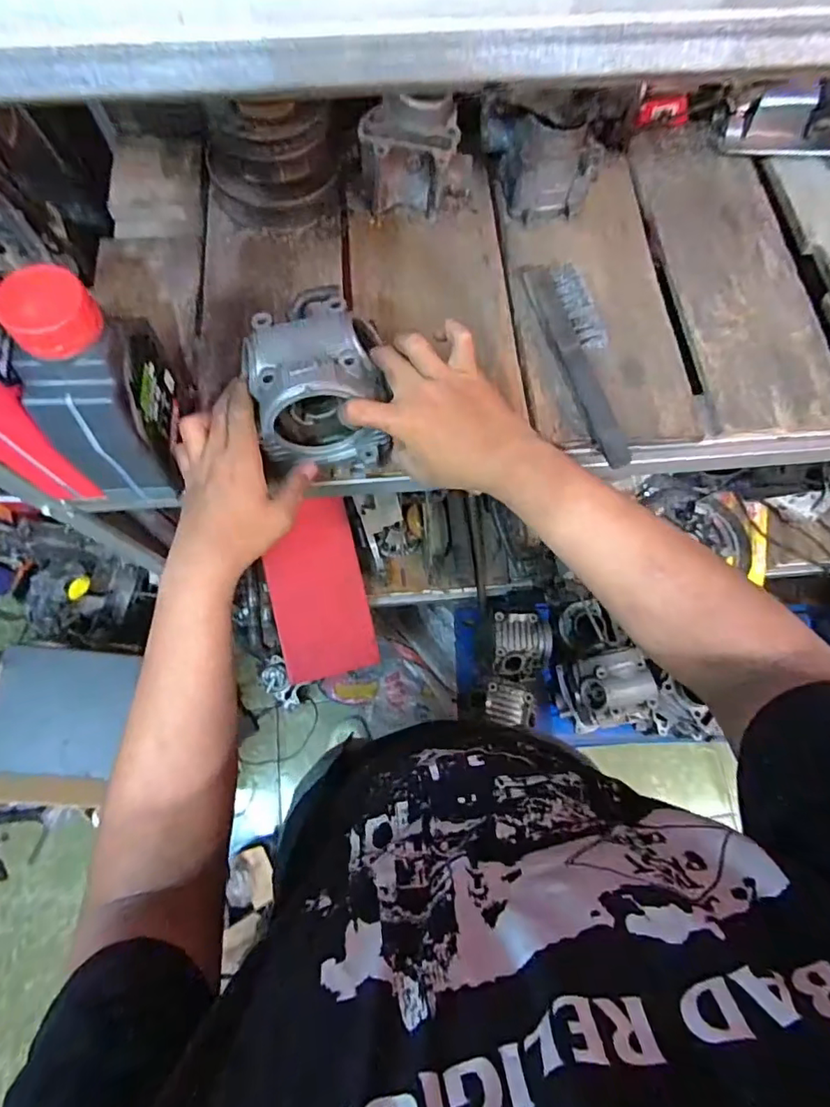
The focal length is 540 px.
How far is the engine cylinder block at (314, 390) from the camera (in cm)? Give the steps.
Edge pixels: (322, 287), (322, 468)
Real size ≈ 16.0 cm
Apparent size = 468 − 287 = 181 px
Depth = focal length × real size ÷ apparent size = 540 × 16.0 ÷ 181 = 47.7 cm
